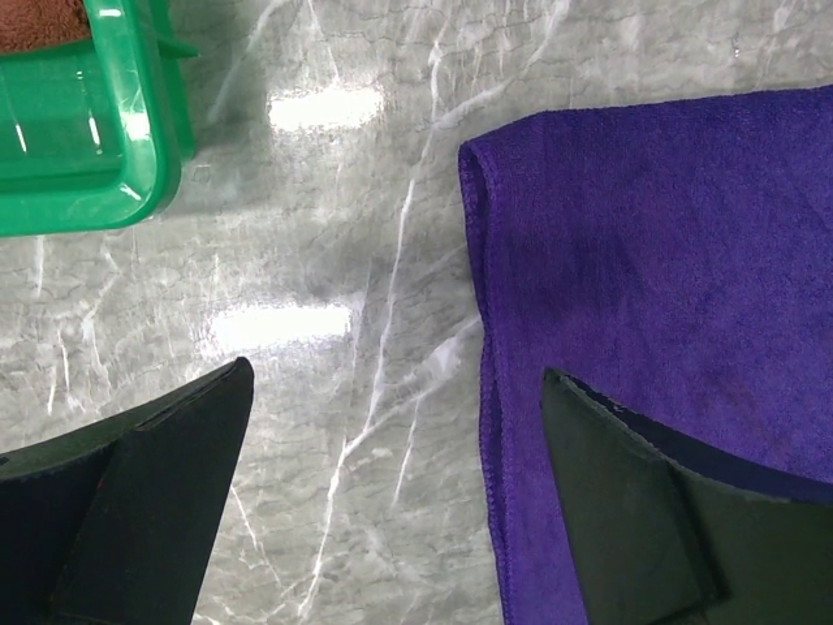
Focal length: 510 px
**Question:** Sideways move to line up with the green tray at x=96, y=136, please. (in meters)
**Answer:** left by 0.112 meters

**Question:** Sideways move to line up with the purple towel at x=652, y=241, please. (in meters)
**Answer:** right by 0.100 meters

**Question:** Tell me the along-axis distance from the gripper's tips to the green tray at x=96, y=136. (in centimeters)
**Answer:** 8.7 centimeters

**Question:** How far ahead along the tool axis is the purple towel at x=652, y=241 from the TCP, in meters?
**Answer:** 0.072 meters

